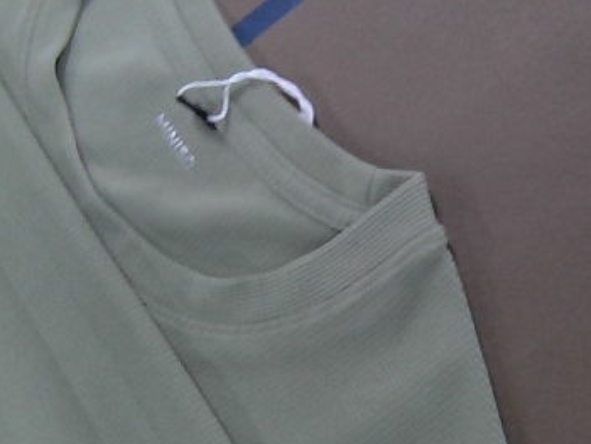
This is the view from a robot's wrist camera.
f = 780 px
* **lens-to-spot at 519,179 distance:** 10 in.
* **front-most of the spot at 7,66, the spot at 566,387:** The spot at 566,387.
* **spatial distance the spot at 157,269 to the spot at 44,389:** 3 in.
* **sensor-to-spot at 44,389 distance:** 13 in.
